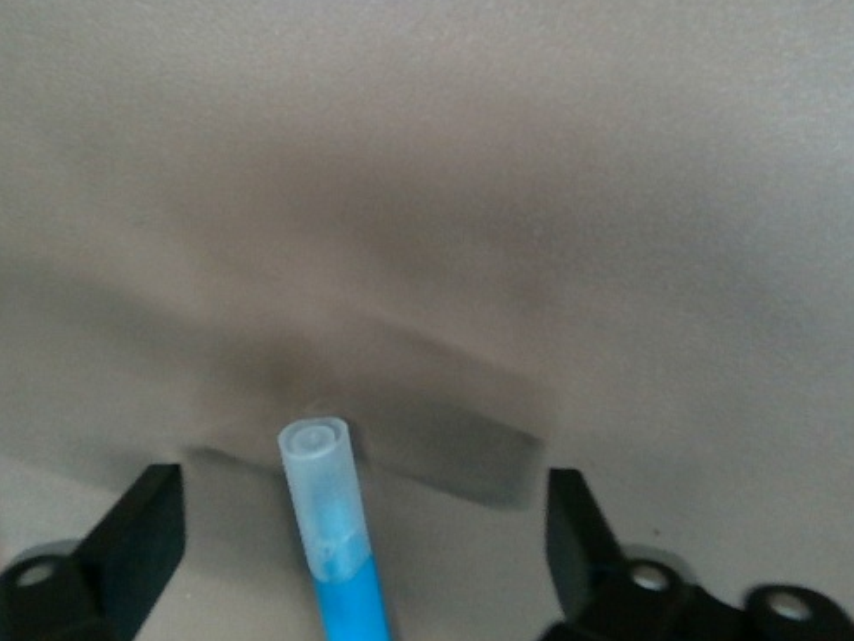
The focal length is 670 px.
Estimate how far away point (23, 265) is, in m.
0.141
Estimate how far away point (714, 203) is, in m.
0.134
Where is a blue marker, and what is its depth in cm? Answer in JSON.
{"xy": [317, 458], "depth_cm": 15.0}
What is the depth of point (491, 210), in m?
0.135
